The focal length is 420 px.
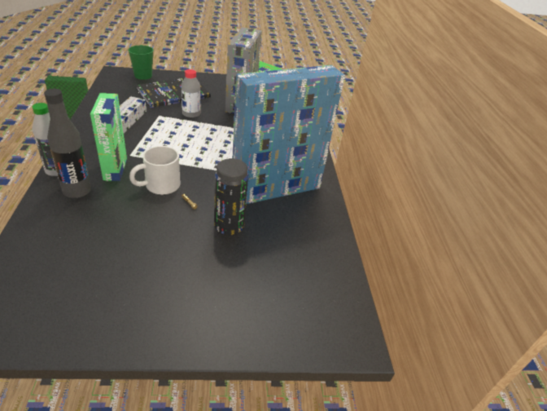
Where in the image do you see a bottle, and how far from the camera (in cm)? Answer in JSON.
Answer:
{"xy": [66, 148], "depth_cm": 82.1}

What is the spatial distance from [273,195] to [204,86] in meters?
0.595

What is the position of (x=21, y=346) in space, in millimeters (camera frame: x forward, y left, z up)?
(634, 387, -215)

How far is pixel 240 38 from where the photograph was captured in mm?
1166

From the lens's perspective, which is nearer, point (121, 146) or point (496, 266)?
point (496, 266)

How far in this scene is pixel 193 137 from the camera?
1.132 meters

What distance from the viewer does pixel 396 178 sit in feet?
3.705

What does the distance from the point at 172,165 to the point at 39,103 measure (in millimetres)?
303

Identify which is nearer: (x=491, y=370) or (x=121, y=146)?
(x=491, y=370)

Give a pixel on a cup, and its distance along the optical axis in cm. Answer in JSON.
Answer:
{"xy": [142, 61], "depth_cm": 131.8}

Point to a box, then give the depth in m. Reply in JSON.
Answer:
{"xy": [241, 60], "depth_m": 1.148}

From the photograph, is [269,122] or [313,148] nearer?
[269,122]

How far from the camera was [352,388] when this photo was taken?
141.5 cm

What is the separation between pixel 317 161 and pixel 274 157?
113mm

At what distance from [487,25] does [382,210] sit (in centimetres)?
57.1

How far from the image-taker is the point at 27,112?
2.503m

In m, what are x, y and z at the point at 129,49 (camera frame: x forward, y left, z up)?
(1.331, 0.459, 0.498)

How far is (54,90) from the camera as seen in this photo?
777 mm

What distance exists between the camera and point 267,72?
31.72 inches

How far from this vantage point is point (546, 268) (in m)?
0.598
